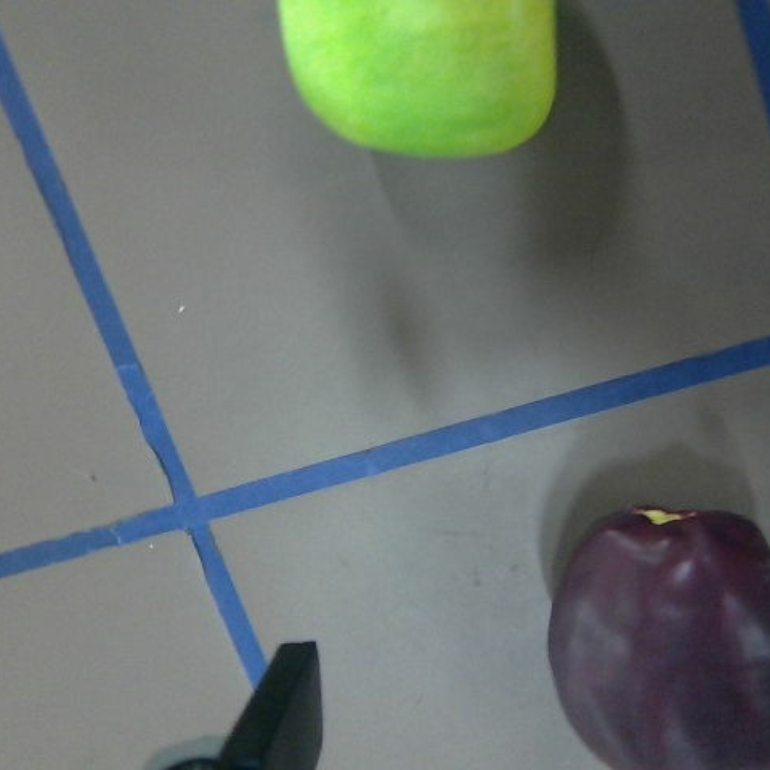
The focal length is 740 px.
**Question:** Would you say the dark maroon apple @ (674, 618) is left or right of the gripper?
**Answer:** right

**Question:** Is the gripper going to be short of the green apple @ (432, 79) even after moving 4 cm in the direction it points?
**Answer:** no

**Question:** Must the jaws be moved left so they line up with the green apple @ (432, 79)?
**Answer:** yes

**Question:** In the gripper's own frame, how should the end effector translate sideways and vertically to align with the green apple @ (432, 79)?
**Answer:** left by 2.4 cm and up by 12.6 cm

